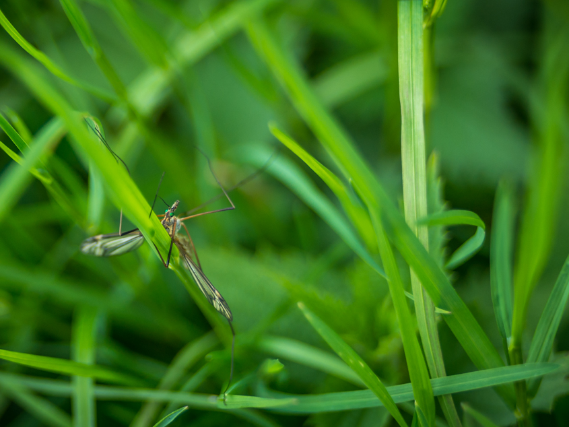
From the lens, the curved grass blade @ [376, 197] is about 10.4 cm away.
